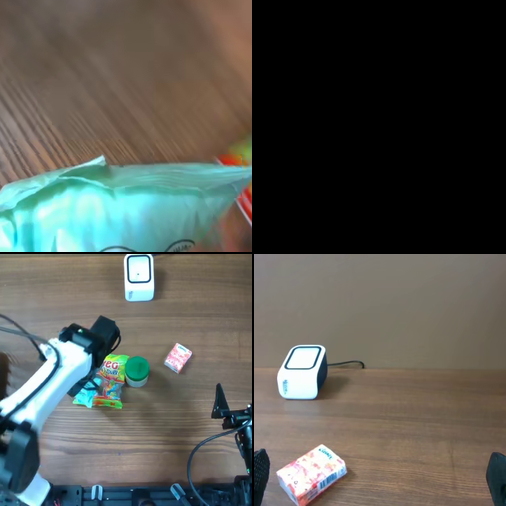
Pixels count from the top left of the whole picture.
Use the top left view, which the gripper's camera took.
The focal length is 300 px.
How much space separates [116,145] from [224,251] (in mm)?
101

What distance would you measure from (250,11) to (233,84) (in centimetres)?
4.8

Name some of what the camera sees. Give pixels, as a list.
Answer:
- teal packet [114,211]

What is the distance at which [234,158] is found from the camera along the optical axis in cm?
20.0

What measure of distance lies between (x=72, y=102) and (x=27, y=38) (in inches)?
2.31

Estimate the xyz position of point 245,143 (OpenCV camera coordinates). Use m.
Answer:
(0.077, 0.012, 0.201)

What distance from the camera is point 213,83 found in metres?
0.20

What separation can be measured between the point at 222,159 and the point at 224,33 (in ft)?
0.27

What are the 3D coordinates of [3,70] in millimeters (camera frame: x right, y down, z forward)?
(-92, -41, 214)

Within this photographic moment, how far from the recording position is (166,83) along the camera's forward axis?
0.670ft

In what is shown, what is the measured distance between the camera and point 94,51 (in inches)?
8.19

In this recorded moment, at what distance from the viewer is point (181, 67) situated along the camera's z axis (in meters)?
0.20

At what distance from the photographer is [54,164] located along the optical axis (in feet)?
0.70

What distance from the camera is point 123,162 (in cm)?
20.8

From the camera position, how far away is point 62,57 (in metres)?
0.21
